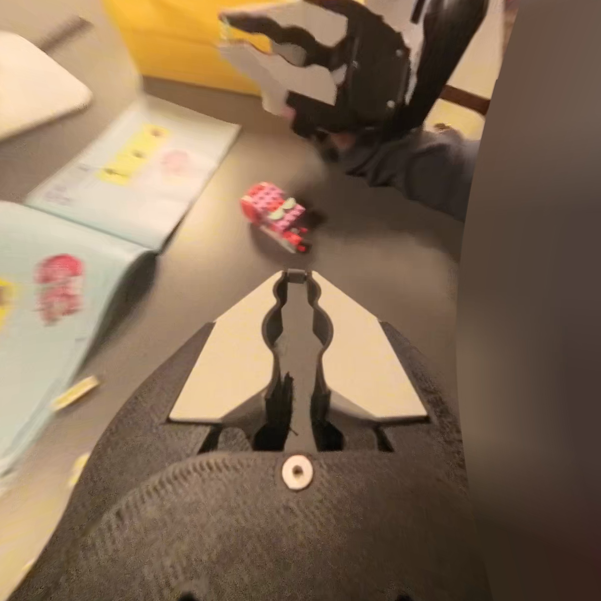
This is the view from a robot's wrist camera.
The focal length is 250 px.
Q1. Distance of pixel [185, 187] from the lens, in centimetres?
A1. 26.5 cm

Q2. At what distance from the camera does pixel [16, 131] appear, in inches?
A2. 10.2 in

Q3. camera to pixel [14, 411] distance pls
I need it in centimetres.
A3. 17.2 cm

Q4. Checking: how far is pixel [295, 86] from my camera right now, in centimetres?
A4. 20.6 cm

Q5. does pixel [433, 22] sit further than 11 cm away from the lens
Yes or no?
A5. yes

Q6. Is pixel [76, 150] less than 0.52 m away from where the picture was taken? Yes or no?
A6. yes

